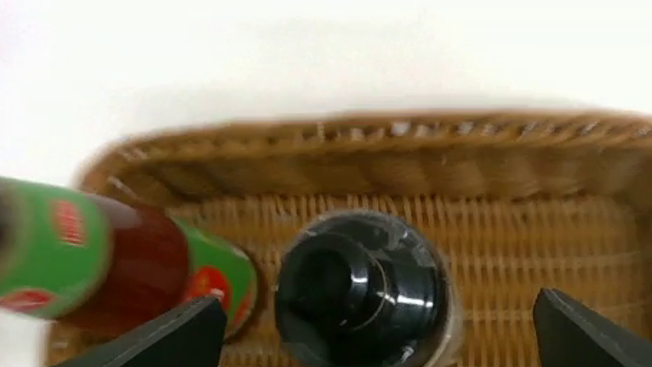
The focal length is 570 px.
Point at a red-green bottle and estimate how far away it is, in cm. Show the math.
Pixel: (93, 263)
Opposite edges: (74, 322), (103, 198)
Apparent span = √((103 - 74)² + (322 - 198)²) = 127 px
Physical span ≈ 4.1 cm
Depth = focal length × physical span / apparent span = 570 × 4.1 / 127 = 18.4 cm
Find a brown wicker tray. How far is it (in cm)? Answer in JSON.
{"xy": [583, 202], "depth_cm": 28.1}
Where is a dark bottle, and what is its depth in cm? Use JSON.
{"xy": [367, 300], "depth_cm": 16.3}
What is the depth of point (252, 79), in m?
0.341
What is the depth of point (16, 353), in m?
0.317
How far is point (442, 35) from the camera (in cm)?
33.1
